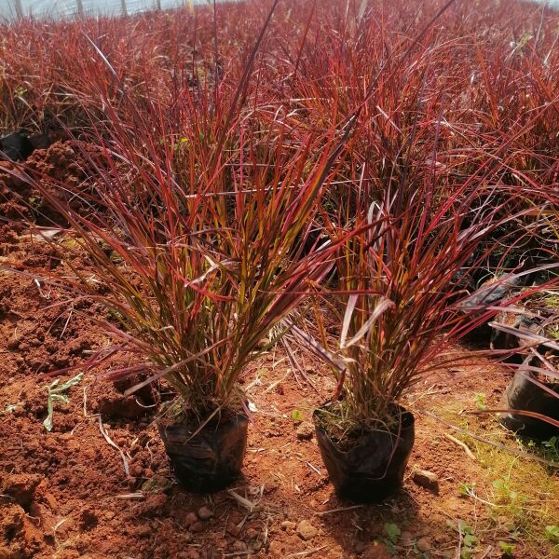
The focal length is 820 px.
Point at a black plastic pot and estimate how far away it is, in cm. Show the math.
Position in the image: (369, 460)
Edges: (330, 479), (415, 437)
Apparent size = sqrt((415 - 330)^2 + (479 - 437)^2) = 95 px
Actual size: about 12.0 cm
Depth = focal length * actual size / apparent size = 820 * 12.0 / 95 = 103.6 cm
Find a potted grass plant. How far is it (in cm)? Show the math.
Position in the image: (195, 275)
Edges: (192, 487), (195, 132)
Apparent size = sqrt((195 - 192)^2 + (487 - 132)^2) = 355 px
Actual size: about 45.3 cm
Depth = focal length * actual size / apparent size = 820 * 45.3 / 355 = 104.6 cm
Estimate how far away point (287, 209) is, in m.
0.993
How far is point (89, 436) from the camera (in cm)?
118.9
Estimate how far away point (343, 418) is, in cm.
105.0
